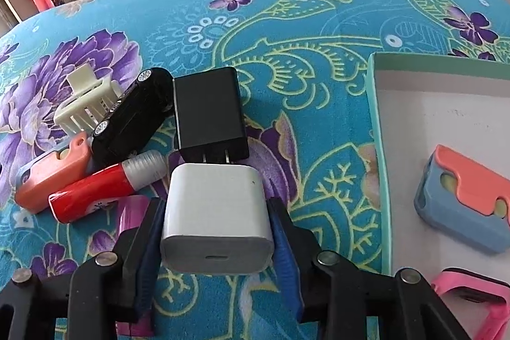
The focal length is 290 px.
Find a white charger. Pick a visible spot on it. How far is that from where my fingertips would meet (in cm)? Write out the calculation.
Where the fingertips would meet: at (215, 210), depth: about 12.9 cm
White charger: at (215, 229), depth: about 9.5 cm
Ahead = object depth - fingertip depth = 9.5 - 12.9 = -3.4 cm
Right of the fingertips: about 0.0 cm
Down from the fingertips: about -0.3 cm
Distance = sqrt(ahead^2 + right^2 + down^2) = sqrt((-3.4)^2 + 0.0^2 + (-0.3)^2) = 3.4 cm
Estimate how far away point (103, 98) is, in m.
0.185
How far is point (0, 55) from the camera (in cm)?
35.6
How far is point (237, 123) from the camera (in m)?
0.152
